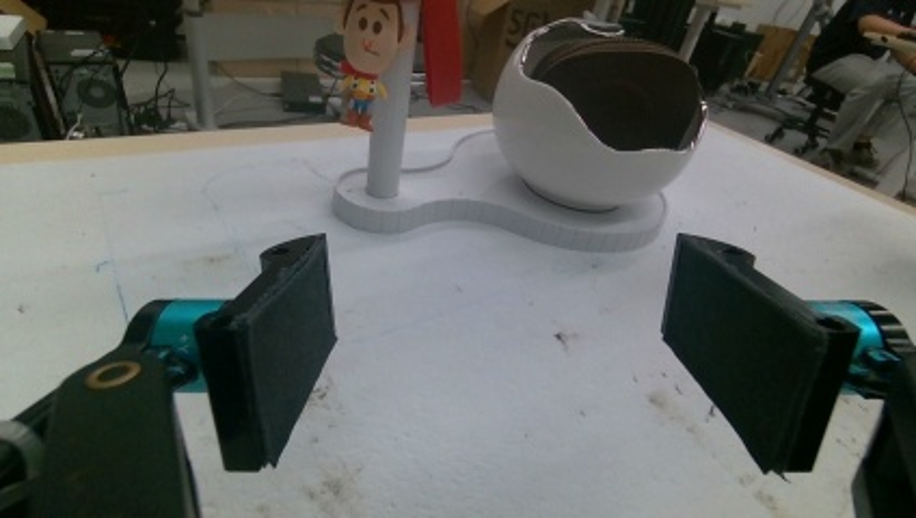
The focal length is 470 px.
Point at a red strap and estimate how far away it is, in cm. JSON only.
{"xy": [437, 76], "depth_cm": 25.5}
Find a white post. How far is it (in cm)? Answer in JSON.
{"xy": [389, 115], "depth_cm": 25.8}
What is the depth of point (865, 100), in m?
2.47
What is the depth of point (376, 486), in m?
0.16
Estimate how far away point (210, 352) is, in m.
0.07
